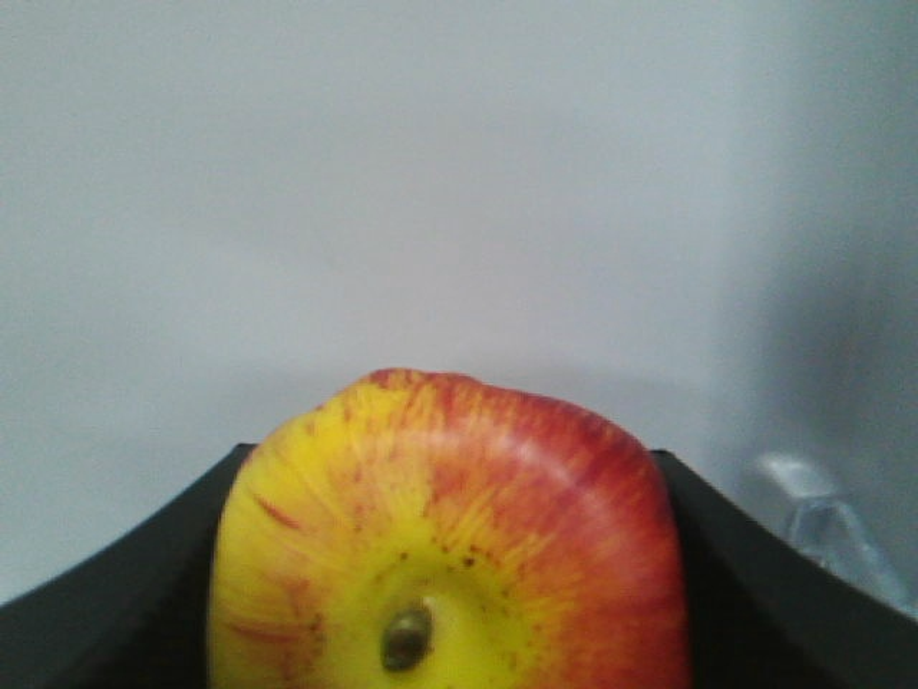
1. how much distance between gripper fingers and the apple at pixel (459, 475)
1.3 inches
